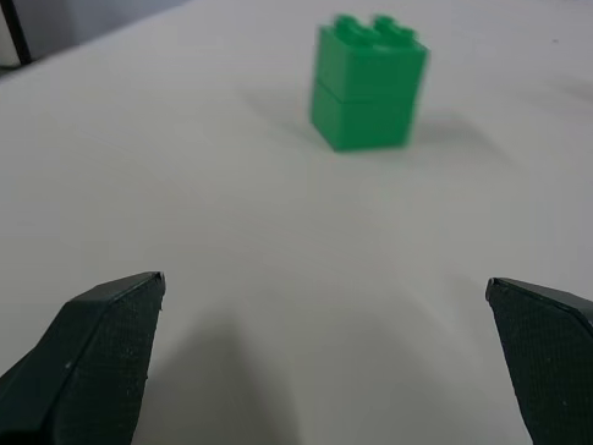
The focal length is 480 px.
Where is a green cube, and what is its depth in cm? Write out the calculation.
Location: (368, 84)
Edges: (362, 149), (375, 16)
Size in the image = √((375 − 362)² + (149 − 16)²) = 134 px
True size ≈ 5.2 cm
Distance from the camera = focal length × true size / size in the image = 480 × 5.2 / 134 = 18.6 cm
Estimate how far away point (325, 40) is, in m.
0.19
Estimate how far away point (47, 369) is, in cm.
6.2
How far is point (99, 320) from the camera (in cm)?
7.0
